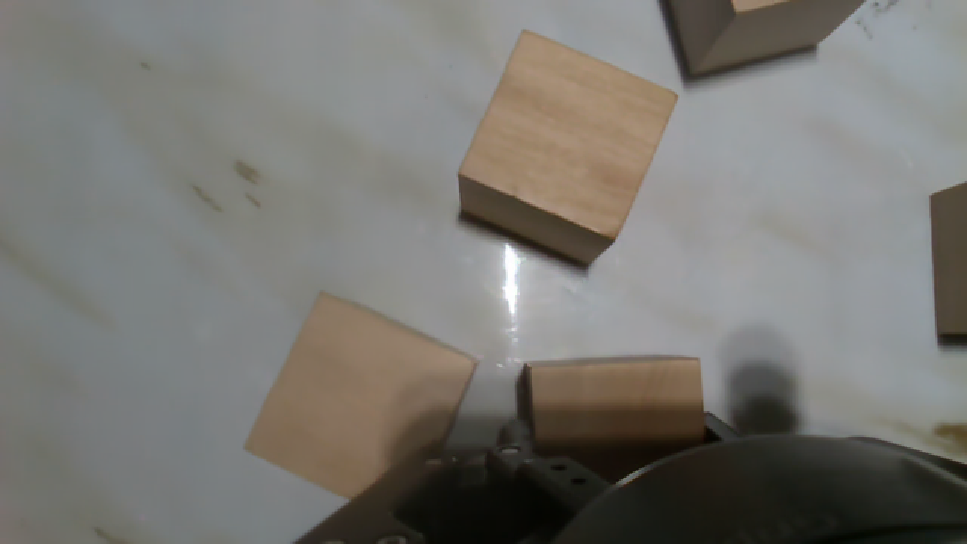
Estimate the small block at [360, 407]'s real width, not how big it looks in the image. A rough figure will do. 49 millimeters
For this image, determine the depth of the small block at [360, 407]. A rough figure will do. 191 millimeters
